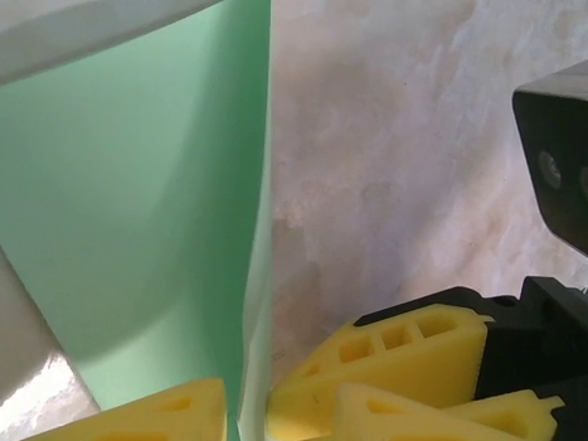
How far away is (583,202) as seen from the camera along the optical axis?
10.6cm

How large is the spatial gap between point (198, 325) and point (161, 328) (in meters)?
0.01

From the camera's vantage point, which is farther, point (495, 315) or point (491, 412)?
point (495, 315)

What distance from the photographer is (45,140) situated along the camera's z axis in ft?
0.29

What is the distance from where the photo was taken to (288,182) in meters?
0.14

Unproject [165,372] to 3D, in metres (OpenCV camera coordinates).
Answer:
(-0.031, 0.037, 0.119)

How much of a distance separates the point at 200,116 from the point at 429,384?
0.276ft

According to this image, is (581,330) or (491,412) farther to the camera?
(581,330)

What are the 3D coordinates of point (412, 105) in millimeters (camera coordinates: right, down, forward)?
(43, -42, 184)

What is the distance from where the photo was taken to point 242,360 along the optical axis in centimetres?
13.8

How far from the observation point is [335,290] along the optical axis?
16.6 centimetres

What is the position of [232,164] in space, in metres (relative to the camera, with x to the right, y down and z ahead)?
(-0.016, -0.014, 0.124)

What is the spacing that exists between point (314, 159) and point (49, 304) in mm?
83

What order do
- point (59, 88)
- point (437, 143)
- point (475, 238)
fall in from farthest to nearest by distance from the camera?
point (475, 238), point (437, 143), point (59, 88)

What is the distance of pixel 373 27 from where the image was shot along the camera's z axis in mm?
159

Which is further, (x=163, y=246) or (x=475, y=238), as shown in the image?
(x=475, y=238)

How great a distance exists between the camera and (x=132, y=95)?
10.1 cm

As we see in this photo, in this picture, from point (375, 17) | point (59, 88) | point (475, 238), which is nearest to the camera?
point (59, 88)

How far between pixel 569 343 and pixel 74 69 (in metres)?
0.13

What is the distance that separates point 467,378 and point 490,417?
2.4 cm

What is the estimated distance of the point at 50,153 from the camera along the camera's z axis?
0.09 m

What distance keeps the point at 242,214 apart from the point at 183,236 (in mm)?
19

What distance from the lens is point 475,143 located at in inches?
9.06
